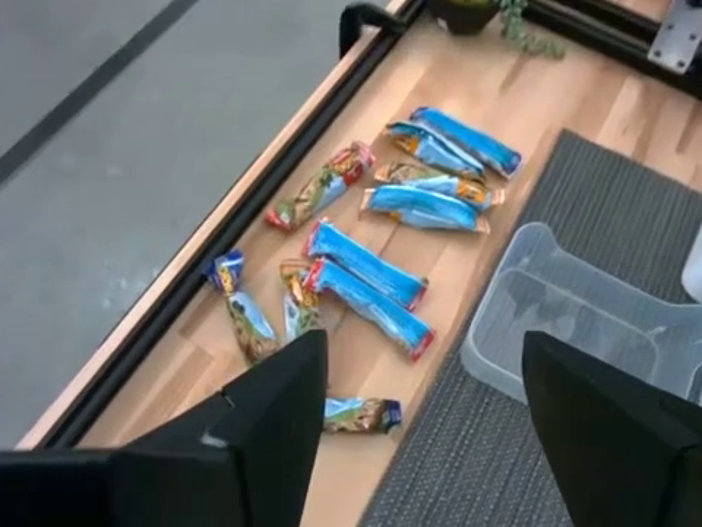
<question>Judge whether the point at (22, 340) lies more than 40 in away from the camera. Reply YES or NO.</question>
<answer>YES</answer>
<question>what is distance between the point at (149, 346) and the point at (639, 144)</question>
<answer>approximately 22.7 in</answer>
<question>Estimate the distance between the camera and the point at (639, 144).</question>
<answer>approximately 21.2 in</answer>
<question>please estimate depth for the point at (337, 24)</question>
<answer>approximately 68.3 in</answer>
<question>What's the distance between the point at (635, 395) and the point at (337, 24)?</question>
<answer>approximately 74.4 in</answer>
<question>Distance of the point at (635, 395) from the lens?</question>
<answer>approximately 2.7 in</answer>
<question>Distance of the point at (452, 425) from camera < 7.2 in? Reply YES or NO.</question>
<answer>NO</answer>
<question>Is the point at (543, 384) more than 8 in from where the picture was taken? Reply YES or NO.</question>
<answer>NO</answer>
